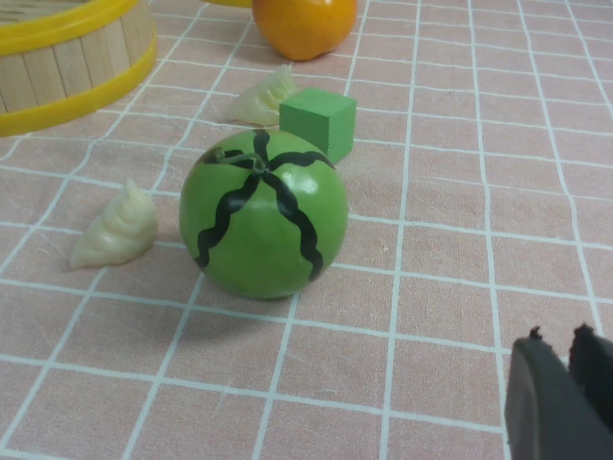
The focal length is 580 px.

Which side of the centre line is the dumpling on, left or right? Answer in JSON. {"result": "left"}
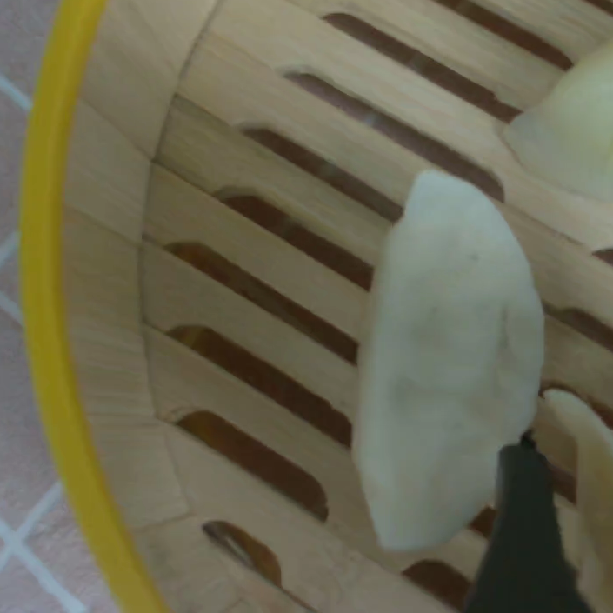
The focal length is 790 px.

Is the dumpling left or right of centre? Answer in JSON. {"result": "right"}
